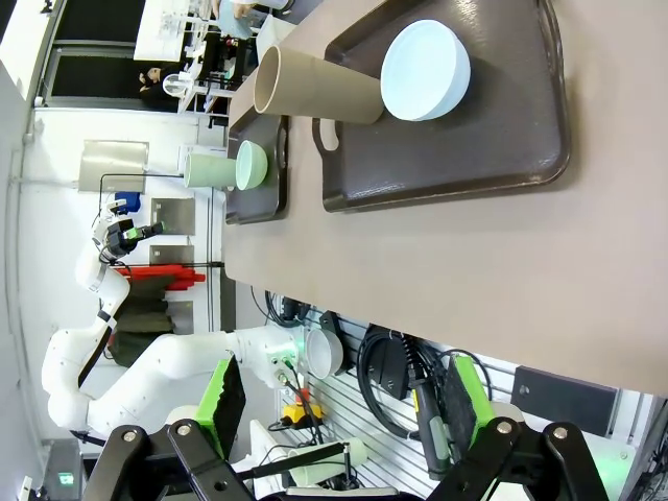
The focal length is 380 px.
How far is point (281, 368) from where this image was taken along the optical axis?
1001 millimetres

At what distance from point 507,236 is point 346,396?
63.0 cm

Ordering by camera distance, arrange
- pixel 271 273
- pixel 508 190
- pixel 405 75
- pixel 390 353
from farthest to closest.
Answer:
pixel 271 273
pixel 390 353
pixel 405 75
pixel 508 190

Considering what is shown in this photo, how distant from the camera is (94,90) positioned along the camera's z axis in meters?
3.177

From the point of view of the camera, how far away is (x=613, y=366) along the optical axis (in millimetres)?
243

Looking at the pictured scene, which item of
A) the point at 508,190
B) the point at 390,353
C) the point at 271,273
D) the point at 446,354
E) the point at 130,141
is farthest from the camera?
the point at 130,141

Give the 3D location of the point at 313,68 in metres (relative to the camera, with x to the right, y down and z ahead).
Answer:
(-0.025, -0.224, 0.411)

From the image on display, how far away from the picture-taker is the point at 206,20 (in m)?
2.445

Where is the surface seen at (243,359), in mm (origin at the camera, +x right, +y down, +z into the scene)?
(-243, 270, 967)

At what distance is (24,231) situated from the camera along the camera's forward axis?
3.030 m

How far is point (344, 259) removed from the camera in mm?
581

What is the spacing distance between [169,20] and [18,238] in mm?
2703

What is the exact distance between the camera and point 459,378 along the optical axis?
11.9 cm

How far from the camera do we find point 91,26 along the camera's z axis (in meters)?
2.945

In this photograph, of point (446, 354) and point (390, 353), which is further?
point (390, 353)

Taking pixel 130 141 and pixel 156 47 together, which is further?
pixel 130 141

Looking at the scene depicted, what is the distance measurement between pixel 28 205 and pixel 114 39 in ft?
6.528

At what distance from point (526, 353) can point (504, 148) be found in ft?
0.647

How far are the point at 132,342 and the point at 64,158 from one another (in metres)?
2.130

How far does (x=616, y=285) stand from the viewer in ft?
0.806

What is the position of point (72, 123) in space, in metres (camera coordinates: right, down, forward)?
(-2.752, -1.407, 3.131)

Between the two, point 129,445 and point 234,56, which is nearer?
point 129,445

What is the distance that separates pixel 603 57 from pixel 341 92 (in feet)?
0.997
